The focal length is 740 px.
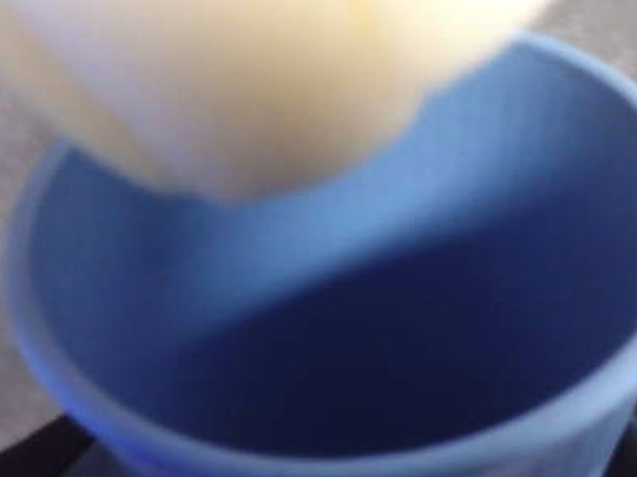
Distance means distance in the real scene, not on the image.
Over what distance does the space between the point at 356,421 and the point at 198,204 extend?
6.3 centimetres

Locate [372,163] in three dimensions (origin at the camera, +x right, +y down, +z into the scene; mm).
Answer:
(9, -12, 122)

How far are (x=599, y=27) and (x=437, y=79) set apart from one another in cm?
36.2

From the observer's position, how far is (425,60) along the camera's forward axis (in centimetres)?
9.1

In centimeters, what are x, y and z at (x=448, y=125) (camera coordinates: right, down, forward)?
(2.0, -1.8, 11.4)

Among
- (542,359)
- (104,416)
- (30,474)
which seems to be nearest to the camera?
(104,416)

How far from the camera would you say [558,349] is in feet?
0.387

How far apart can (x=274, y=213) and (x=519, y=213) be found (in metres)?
0.040

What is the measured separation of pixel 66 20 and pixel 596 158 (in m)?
0.067

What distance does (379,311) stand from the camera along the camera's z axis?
5.55 inches

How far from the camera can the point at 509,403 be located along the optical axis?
0.137 metres

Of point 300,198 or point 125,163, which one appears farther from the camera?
point 300,198

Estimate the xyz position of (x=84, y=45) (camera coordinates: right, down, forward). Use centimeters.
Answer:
(-2.5, -2.1, 8.1)

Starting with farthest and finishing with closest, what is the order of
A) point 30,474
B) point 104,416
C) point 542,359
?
point 542,359 > point 30,474 > point 104,416

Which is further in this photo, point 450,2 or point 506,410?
point 506,410

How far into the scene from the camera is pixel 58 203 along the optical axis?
91mm

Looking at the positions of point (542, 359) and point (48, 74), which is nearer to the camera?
point (48, 74)

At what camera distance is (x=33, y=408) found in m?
0.219

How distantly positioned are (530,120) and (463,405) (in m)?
0.064

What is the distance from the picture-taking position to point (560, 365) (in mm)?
119

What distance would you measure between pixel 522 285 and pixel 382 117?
4.7 cm

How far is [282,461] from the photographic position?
65 millimetres

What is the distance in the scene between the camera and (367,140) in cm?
9.2
